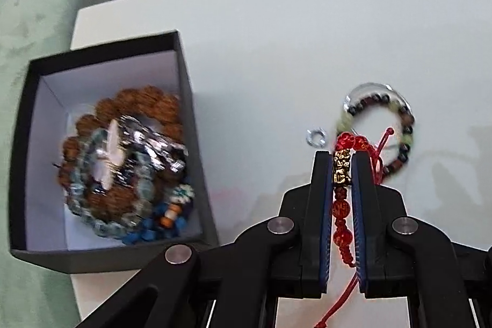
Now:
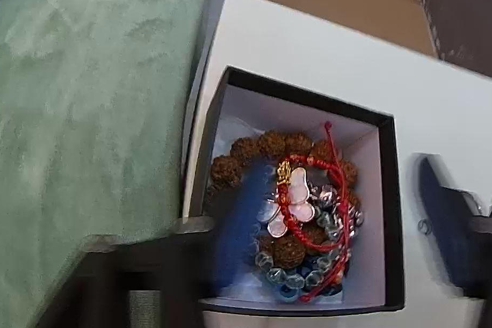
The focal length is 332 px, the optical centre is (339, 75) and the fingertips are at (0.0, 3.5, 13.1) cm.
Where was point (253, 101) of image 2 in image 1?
[69, 79]
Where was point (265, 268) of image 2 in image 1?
[88, 220]
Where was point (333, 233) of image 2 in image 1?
[142, 172]
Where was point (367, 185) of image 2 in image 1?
[182, 111]
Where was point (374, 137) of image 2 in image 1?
[174, 61]
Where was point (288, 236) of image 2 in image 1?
[114, 187]
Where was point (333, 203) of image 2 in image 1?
[146, 141]
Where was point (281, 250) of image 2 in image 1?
[107, 202]
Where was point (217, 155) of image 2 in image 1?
[66, 140]
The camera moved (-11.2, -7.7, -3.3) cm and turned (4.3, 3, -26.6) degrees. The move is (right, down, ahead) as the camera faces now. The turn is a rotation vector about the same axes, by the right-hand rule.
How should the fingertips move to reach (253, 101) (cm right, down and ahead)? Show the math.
In image 1: (69, 79)
Lens distortion: too large to triangulate
Depth ≈ 17.8 cm
Right of the camera ≈ -4.8 cm
Down from the camera ≈ 1.5 cm
From the fingertips = (right, down, depth) - fingertips = (-4.8, 1.5, 17.8) - (0.0, 3.5, 13.1) = (-4.8, -2.0, 4.7) cm
Between the fingers? no
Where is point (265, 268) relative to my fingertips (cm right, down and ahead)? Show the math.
In image 1: (88, 220)
Lens distortion: too large to triangulate
Depth ≈ 13.5 cm
Right of the camera ≈ -3.5 cm
Down from the camera ≈ 9.2 cm
From the fingertips = (right, down, depth) - fingertips = (-3.5, 9.2, 13.5) - (0.0, 3.5, 13.1) = (-3.5, 5.7, 0.4) cm
Between the fingers? no
